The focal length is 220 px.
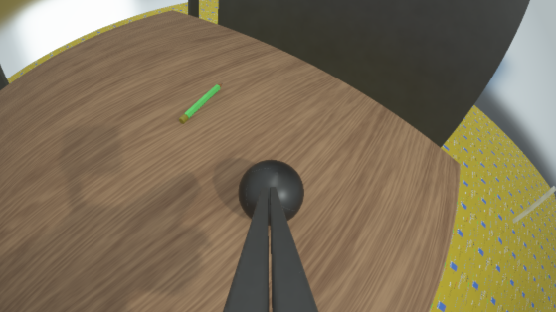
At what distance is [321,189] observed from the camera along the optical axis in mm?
237

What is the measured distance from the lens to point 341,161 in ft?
0.88

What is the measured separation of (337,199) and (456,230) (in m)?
1.73

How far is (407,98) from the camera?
0.52 metres

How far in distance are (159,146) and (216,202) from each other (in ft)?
0.33

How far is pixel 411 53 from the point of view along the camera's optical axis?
0.45 meters

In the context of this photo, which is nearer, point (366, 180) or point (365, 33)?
point (366, 180)

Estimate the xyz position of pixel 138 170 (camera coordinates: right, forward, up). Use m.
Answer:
(-0.150, 0.209, -0.016)

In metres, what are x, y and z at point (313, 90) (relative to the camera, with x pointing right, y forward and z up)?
(0.060, 0.359, 0.108)

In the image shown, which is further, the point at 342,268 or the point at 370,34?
the point at 370,34

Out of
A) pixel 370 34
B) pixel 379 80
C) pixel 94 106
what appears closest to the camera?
pixel 94 106

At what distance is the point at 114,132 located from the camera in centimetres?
23.4

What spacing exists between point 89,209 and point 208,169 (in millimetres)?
140

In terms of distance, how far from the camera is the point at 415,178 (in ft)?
0.90

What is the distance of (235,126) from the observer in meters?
0.28

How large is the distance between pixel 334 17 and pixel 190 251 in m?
0.63

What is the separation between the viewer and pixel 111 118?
248 millimetres
